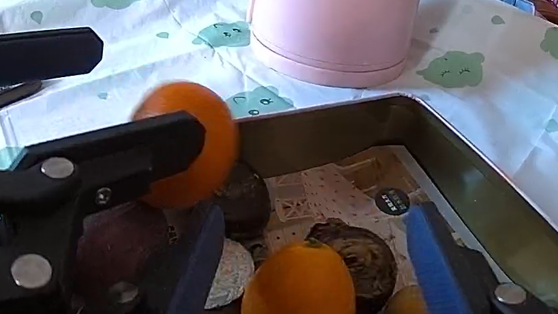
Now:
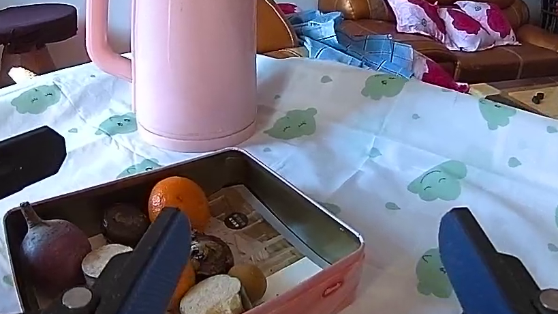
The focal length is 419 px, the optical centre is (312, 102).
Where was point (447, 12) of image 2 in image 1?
out of view
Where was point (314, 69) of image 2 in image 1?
[481, 4]
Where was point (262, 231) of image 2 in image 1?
hidden
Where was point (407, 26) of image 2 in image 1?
out of view
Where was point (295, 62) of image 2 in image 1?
out of view
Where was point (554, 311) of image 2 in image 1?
on the gripper
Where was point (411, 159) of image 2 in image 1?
out of view
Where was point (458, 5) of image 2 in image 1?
out of view
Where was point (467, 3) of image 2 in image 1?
out of view
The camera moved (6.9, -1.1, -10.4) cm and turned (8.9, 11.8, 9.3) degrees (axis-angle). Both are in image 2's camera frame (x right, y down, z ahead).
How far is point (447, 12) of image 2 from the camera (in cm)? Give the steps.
Same point in image 1: out of view, so can't triangulate
Estimated depth ~ 264.6 cm
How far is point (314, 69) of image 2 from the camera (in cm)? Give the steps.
Same point in image 1: (481, 4)
Lens distortion: too large to triangulate
Estimated depth ~ 51.4 cm
